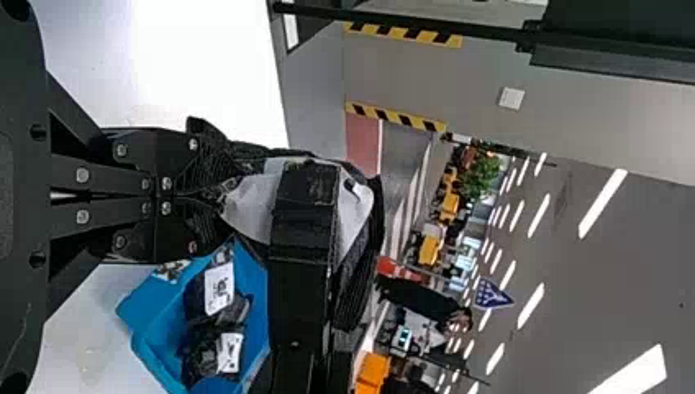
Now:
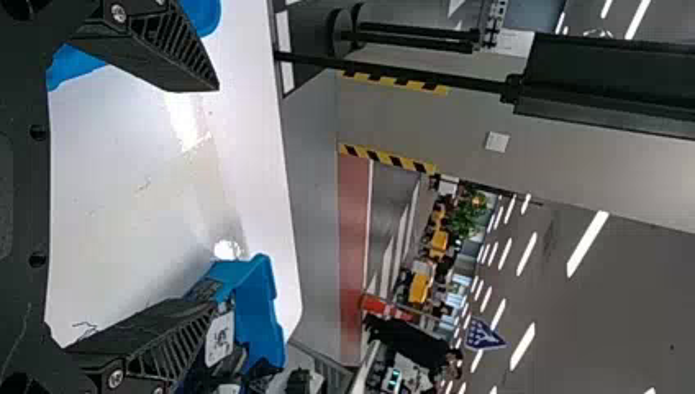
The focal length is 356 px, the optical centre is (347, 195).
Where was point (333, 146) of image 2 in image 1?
[341, 106]
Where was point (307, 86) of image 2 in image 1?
[312, 41]
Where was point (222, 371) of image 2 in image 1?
[224, 321]
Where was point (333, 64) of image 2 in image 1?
[339, 15]
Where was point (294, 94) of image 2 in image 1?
[298, 50]
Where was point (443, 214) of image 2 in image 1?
[454, 177]
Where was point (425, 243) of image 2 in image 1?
[436, 206]
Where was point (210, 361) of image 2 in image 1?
[210, 310]
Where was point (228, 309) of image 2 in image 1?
[227, 260]
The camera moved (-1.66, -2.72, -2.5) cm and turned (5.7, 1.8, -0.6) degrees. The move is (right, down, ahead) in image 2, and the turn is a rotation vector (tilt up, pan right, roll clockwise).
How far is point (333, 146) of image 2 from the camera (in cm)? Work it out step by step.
In image 1: (341, 106)
Lens distortion: small
With the camera's turn undone = (341, 106) rotated by (-5.7, -1.8, 0.6) degrees = (331, 143)
Parallax in y = 143 - 146 = -3 px, too small to triangulate
Depth: about 280.4 cm
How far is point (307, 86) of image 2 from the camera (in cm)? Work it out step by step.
In image 1: (312, 41)
Lens distortion: small
With the camera's turn undone = (312, 41) rotated by (-5.7, -1.8, 0.6) degrees = (304, 81)
Parallax in y = 81 - 86 = -5 px, too small to triangulate
Depth: about 218.5 cm
